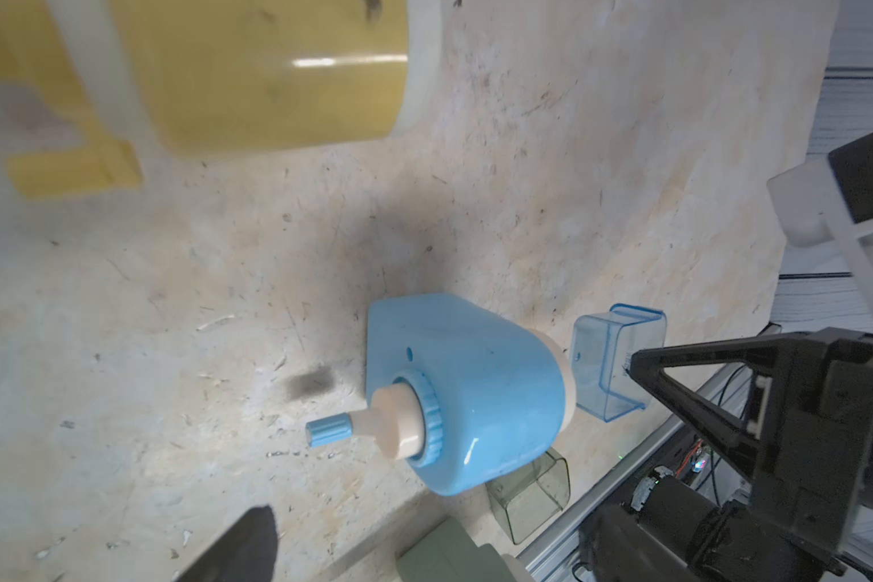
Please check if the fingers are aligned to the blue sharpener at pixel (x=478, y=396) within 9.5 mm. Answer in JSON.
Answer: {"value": false}
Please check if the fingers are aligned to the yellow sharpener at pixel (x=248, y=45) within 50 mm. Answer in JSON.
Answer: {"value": false}
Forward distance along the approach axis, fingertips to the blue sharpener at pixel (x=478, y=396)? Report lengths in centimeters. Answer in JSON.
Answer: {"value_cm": 4.3}
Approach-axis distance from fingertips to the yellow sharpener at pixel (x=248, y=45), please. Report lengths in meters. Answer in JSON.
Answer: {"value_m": 0.016}
